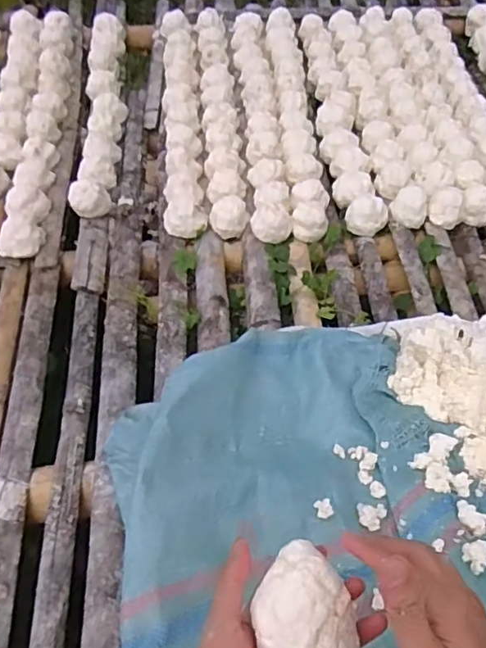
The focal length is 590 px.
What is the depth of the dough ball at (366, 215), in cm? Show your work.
Edge pixels: (344, 216), (388, 216)
Actual span ≈ 8.1 cm
Span in the image = 388 - 344 = 44 px
Depth = focal length * actual span / span in the image = 590 * 8.1 / 44 = 108.6 cm
